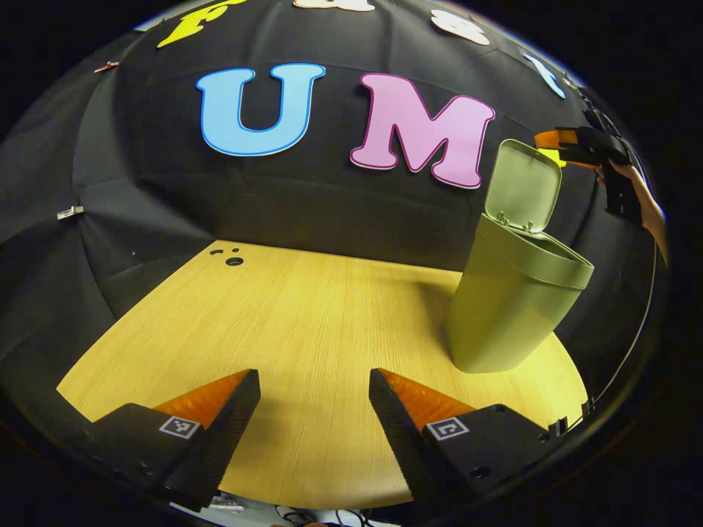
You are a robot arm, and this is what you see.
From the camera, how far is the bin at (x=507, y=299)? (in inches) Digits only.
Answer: 11.8
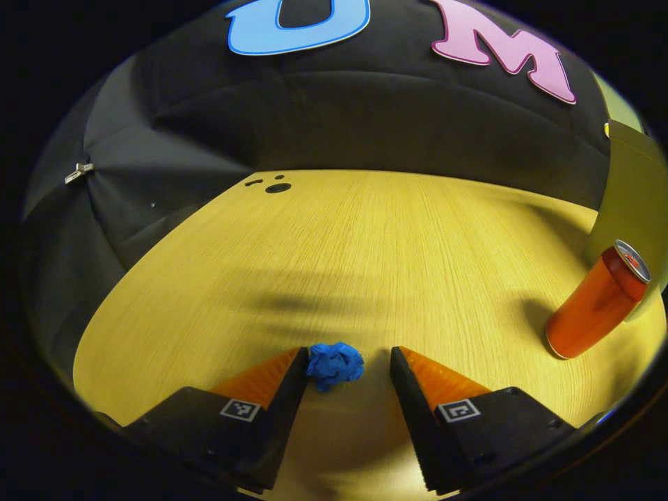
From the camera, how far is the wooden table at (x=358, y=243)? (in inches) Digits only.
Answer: 10.1
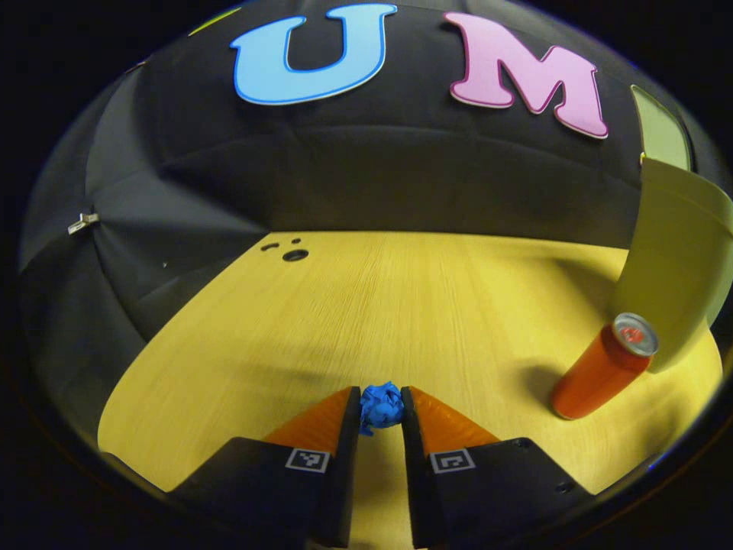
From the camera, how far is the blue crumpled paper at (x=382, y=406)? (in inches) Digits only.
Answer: 4.8
